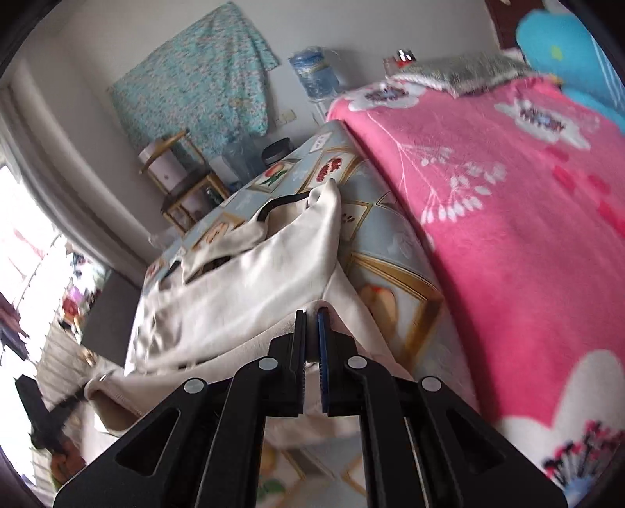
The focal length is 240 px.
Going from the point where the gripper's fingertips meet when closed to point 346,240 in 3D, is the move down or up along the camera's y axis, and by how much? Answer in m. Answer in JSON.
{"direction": "up", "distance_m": 0.060}

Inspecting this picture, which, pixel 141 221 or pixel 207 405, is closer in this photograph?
pixel 207 405

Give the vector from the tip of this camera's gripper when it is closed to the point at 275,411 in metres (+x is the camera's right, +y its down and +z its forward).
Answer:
(-0.012, 0.011, -0.065)

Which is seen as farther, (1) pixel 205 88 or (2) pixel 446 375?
(1) pixel 205 88

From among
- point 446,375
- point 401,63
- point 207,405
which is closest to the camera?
point 207,405

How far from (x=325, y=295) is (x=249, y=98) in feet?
6.34

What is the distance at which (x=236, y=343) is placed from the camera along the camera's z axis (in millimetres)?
262

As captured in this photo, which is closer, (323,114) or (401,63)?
(401,63)

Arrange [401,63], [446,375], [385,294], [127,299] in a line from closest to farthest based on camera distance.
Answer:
[446,375] → [385,294] → [401,63] → [127,299]

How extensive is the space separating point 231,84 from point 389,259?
77.33 inches

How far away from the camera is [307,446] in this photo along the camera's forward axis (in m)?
0.17

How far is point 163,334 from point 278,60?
6.566 feet

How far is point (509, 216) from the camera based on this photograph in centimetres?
18.4

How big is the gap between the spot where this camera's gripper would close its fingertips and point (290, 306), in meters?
0.13

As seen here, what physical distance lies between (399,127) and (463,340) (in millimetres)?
373

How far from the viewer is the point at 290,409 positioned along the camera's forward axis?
0.06m

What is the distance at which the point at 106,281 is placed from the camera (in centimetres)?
123.7

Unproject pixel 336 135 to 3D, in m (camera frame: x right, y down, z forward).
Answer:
(0.055, -0.271, 0.478)

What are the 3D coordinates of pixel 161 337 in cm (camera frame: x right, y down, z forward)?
(-26.4, 13.7, 35.0)

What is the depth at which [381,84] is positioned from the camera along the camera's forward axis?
59.0 cm

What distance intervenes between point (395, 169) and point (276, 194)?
0.854ft

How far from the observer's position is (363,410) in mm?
60

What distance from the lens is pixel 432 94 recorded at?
0.43 meters

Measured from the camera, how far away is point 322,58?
1.25 m

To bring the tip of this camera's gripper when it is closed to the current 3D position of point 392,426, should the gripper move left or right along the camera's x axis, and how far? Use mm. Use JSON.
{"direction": "right", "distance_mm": 20}

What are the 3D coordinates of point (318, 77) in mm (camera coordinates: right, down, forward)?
(49, -1274, 1336)

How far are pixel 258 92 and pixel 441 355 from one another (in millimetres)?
2013
